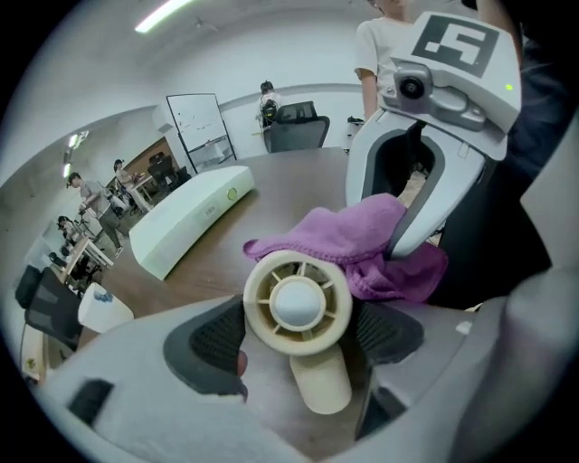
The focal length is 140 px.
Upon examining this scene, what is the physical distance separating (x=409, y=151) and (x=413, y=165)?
1.6 cm

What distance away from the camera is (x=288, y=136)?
1035mm

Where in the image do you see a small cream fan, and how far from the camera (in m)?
(296,306), 0.074 m

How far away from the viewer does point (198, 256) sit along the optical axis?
0.227m

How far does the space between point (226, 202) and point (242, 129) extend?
121.47 inches

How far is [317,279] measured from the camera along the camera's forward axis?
84 mm

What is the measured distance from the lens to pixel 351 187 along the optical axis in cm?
10.2

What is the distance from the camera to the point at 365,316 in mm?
65

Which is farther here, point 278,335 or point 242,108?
point 242,108

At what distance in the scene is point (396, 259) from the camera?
7.7 centimetres

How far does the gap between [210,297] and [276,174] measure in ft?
1.269

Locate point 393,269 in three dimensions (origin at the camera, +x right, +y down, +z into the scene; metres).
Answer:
(0.064, 0.027, 0.076)

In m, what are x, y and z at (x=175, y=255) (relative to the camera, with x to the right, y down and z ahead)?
(-0.227, 0.051, 0.209)

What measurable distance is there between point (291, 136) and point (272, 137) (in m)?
0.182

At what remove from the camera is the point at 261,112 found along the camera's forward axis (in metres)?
2.147

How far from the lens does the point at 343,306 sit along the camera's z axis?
0.072 meters

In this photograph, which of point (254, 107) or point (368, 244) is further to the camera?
point (254, 107)
